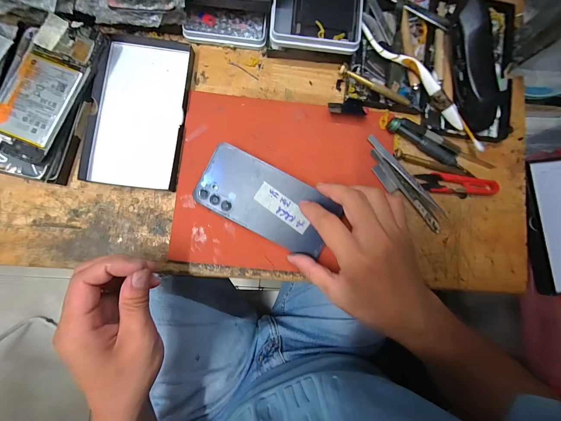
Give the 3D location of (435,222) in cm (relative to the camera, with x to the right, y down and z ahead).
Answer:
(19.1, 1.5, 30.5)

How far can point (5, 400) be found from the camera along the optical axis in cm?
95.2

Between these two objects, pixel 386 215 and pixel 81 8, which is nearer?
pixel 386 215

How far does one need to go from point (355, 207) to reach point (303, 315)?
0.935 ft

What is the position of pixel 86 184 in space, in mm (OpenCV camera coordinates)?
(-224, -30, 288)

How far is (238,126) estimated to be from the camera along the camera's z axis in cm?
29.9

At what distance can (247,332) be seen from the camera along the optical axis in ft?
1.40

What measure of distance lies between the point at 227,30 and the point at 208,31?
23 millimetres

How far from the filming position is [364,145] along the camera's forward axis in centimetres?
30.2

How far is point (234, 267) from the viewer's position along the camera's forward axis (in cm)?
29.3

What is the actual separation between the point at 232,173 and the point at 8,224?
0.858 ft

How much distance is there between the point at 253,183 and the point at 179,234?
0.10 metres

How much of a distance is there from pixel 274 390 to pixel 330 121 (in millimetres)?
344

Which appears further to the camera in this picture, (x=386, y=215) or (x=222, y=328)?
(x=222, y=328)

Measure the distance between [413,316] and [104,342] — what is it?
25.7cm

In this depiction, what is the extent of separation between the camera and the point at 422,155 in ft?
1.02

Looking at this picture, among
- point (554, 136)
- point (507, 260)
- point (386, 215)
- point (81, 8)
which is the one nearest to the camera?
point (386, 215)

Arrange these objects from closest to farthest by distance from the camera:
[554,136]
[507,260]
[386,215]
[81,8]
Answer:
[386,215] → [81,8] → [507,260] → [554,136]

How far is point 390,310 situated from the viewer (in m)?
0.22

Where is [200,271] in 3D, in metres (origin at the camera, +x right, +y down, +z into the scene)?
(-0.094, 0.071, 0.290)

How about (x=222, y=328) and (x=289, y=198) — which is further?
(x=222, y=328)

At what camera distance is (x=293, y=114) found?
0.990 feet

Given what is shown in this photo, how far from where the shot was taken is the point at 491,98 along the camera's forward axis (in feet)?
0.93
